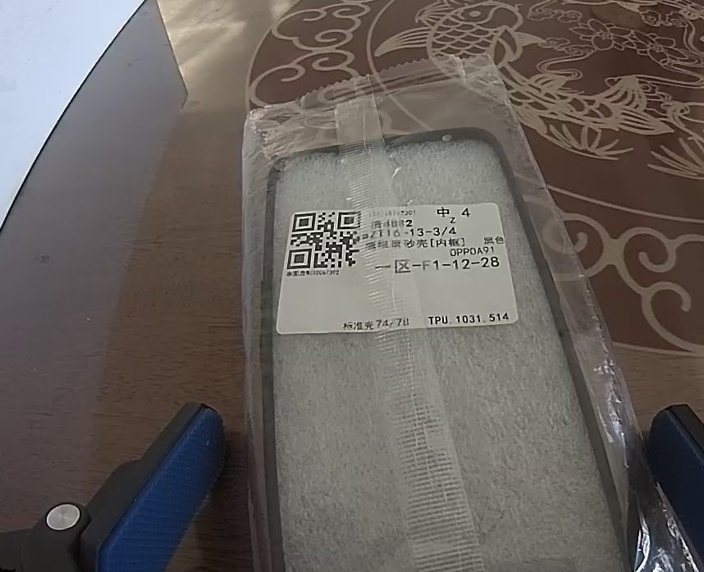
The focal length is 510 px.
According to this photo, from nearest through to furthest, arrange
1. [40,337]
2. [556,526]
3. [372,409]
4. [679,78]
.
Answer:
1. [556,526]
2. [372,409]
3. [40,337]
4. [679,78]

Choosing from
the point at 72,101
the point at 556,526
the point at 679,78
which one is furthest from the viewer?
the point at 72,101

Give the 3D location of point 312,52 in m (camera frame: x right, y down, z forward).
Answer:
(-0.021, -0.108, 0.219)

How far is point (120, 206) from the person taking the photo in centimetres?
17.7

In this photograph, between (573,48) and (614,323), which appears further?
(573,48)

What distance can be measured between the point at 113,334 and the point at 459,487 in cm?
11.0

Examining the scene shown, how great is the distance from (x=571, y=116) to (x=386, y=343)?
4.81 inches

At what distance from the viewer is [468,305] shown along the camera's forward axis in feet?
0.393

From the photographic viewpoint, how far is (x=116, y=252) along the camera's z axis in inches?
6.44

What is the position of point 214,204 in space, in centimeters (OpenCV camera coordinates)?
(-4.8, -2.7, 16.9)

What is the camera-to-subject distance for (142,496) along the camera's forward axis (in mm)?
78

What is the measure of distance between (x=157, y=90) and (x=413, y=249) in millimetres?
166

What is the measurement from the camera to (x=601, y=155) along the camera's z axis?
0.160m

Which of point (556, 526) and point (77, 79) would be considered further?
point (77, 79)

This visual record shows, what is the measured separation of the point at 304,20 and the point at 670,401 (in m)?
0.242

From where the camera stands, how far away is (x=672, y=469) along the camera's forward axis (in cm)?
8.4

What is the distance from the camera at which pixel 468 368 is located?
0.362 ft

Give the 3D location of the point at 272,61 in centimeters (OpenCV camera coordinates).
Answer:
(-4.0, -10.4, 21.9)

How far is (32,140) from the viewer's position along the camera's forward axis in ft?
0.662

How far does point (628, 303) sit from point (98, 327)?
16.0 cm

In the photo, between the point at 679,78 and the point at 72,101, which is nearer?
the point at 679,78

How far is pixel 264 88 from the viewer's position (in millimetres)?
206

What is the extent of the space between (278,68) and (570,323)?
17.2 cm
